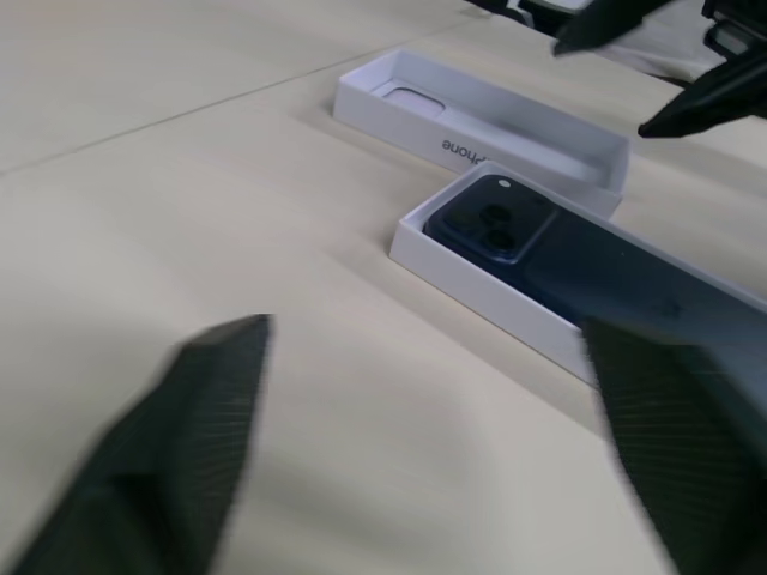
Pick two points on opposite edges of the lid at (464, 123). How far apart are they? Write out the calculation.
True size ~ 18.1 cm
Endpoints: (344, 75), (622, 187)
Size in the image = sqrt((622 - 344)**2 + (187 - 75)**2) = 300 px
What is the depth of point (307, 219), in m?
0.214
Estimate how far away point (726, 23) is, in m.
0.204
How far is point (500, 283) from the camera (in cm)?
18.5
